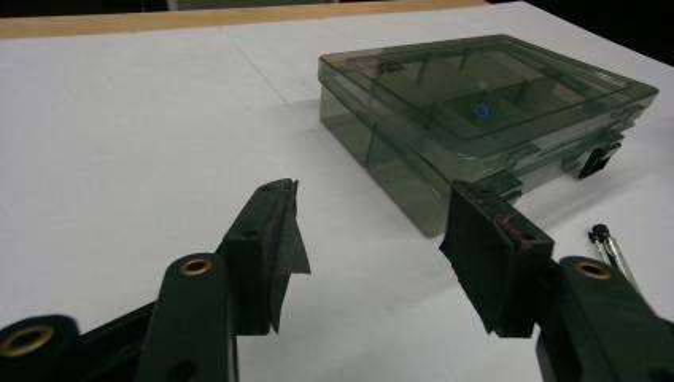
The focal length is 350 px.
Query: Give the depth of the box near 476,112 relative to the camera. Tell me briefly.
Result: Roughly 24.5 centimeters.
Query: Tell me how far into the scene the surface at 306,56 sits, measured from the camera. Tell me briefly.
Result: The depth is 33.4 centimeters.
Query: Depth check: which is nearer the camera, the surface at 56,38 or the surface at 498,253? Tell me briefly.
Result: The surface at 498,253 is closer.
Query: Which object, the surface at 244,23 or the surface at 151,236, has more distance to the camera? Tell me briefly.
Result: Farther: the surface at 244,23
